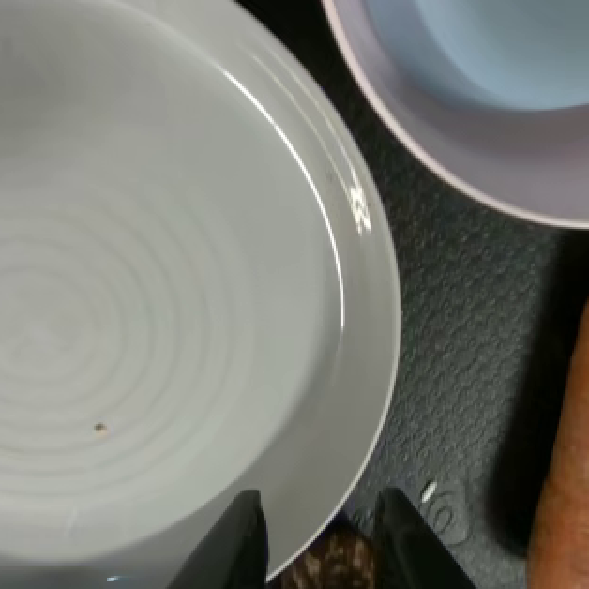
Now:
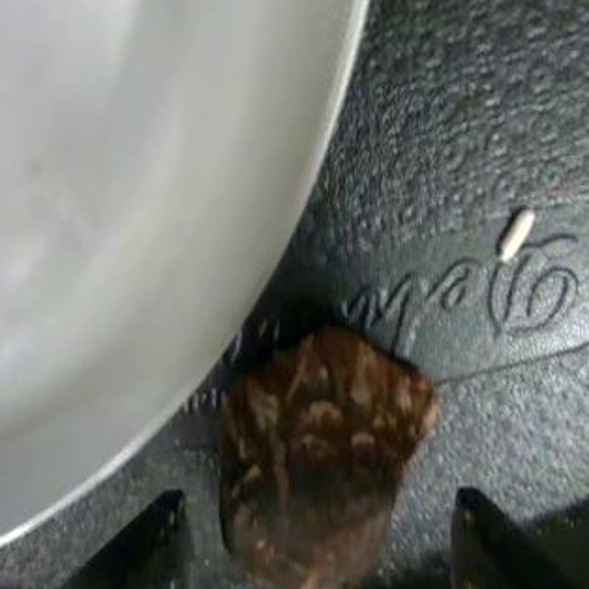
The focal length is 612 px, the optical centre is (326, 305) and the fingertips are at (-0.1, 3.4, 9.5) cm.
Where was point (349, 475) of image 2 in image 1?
out of view
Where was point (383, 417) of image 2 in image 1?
[366, 573]
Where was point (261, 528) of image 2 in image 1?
out of view
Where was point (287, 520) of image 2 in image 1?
out of view
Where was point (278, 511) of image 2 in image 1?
out of view
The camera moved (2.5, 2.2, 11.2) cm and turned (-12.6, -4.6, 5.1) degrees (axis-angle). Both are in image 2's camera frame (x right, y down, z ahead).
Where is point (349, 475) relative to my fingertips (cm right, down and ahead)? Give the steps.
In image 1: out of view, so can't triangulate
Depth ≈ 8.1 cm
Right of the camera = (x - centre x) * depth / focal length = (349 - 326) * 8.1 / 612 = 0.3 cm
Down from the camera = (y - centre y) * depth / focal length = (475 - 305) * 8.1 / 612 = 2.2 cm
From the fingertips = (right, down, depth) - fingertips = (0.3, 2.2, 8.1) - (-0.1, 3.4, 9.5) = (0.4, -1.2, -1.4) cm
Between the fingers? maybe
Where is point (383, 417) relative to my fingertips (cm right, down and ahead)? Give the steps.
In image 1: (366, 573)
Lens distortion: small
With the camera's turn undone = (366, 573) rotated by (12.6, 4.6, -5.1) degrees = (428, 420)
Disparity in x = 428 - 383 = 45 px
Pixels from centre = 428 - 326 = 102 px
Depth = (focal length * move right - pixels from centre * move ahead) / disparity = (612 * 2.5 - 102 * 11.2) / 45 = (1530 - 1142.4) / 45 = 387.6 / 45 = 8.6 cm
Right of the camera = (x - centre x) * depth / focal length = (383 - 326) * 8.6 / 612 = 0.8 cm
Down from the camera = (y - centre y) * depth / focal length = (417 - 305) * 8.6 / 612 = 1.6 cm
From the fingertips = (right, down, depth) - fingertips = (0.8, 1.6, 8.6) - (-0.1, 3.4, 9.5) = (0.9, -1.8, -0.9) cm
Between the fingers? no
